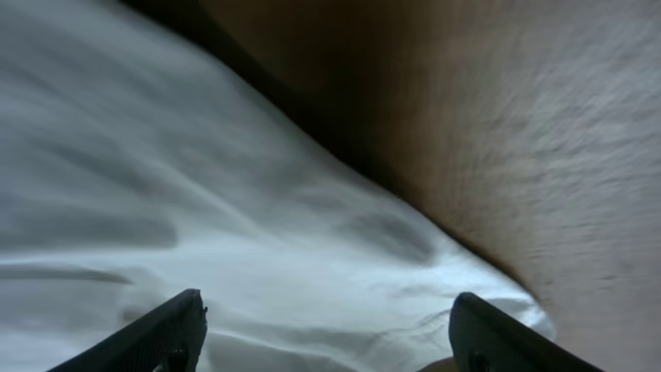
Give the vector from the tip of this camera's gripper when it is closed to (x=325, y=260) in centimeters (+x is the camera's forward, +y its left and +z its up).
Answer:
(2.5, 0.0, 0.8)

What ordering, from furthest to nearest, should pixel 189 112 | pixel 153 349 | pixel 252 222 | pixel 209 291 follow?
1. pixel 209 291
2. pixel 252 222
3. pixel 189 112
4. pixel 153 349

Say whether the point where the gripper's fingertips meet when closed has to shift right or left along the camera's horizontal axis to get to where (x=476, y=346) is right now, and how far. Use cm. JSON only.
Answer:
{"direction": "right", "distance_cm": 3.6}

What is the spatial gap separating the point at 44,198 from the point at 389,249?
0.380 ft

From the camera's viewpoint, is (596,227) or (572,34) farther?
(596,227)

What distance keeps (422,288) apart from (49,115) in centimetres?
13.1

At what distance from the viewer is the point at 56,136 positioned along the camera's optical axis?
0.310 ft

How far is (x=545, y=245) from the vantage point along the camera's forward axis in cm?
10.6

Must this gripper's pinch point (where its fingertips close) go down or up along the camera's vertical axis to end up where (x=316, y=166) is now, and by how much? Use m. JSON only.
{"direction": "up", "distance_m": 0.040}

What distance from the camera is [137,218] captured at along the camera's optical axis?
4.52 inches

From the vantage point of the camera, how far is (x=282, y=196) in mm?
106

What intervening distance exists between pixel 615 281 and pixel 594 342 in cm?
4.1

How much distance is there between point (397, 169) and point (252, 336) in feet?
0.375

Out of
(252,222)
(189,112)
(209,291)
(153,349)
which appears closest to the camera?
(153,349)

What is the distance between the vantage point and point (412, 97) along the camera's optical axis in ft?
0.265

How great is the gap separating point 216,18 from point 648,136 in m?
0.106

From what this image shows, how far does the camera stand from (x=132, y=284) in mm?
140

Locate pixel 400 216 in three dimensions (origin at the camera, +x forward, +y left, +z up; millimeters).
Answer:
(103, -22, -10)

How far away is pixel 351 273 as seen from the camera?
4.84 inches

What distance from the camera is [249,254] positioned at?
123 mm

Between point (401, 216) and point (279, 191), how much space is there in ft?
0.126

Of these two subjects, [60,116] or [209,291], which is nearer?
[60,116]

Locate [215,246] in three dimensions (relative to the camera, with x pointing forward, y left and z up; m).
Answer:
(0.121, 0.041, -0.022)

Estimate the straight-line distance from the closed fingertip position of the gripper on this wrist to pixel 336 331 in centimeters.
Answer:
6.3

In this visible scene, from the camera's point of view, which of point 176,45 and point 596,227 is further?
point 596,227

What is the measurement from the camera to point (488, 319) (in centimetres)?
7.5

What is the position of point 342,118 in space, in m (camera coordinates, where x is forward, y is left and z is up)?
(0.086, -0.004, 0.017)
